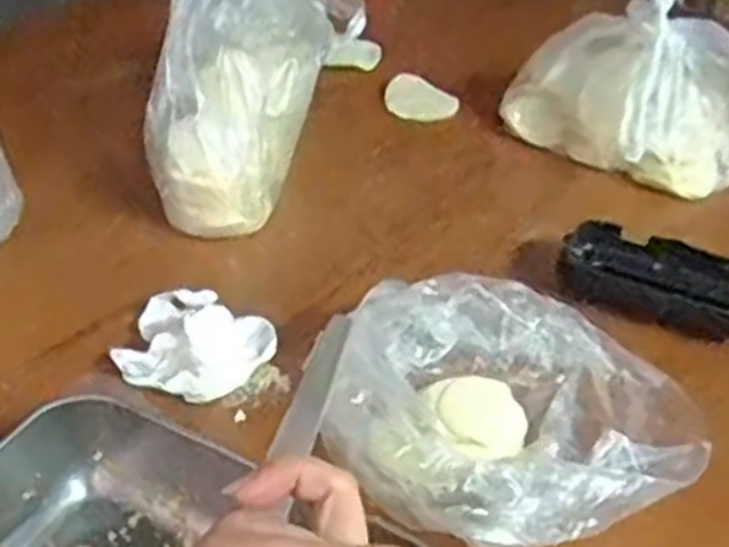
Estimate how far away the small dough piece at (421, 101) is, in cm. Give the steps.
Edges: (388, 82), (451, 118)
True size ≈ 5.5 cm
Apparent size = sqrt((451 - 388)^2 + (118 - 82)^2) = 73 px
Focal length ≈ 930 px
Depth = focal length * true size / apparent size = 930 * 5.5 / 73 = 70.1 cm
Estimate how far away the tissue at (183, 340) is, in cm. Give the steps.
Edges: (109, 350), (276, 350)
True size ≈ 8.6 cm
Apparent size = 276 - 109 = 167 px
Depth = focal length * true size / apparent size = 930 * 8.6 / 167 = 47.9 cm
